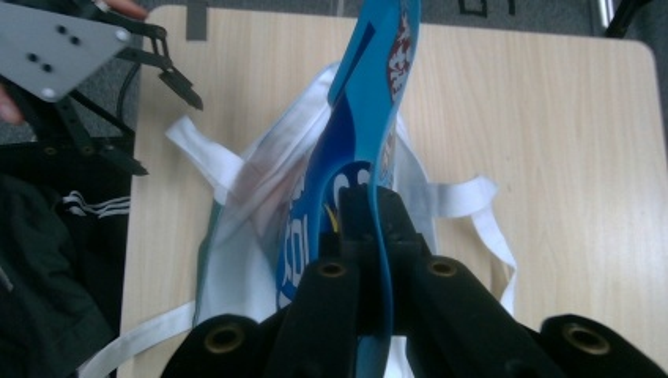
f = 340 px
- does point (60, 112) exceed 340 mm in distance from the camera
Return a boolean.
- false
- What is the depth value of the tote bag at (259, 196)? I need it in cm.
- 29.4 cm
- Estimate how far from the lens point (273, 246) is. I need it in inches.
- 11.5 in
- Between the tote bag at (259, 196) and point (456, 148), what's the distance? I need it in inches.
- 8.4 in
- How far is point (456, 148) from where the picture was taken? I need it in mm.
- 365 mm
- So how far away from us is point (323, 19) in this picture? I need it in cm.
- 36.1 cm
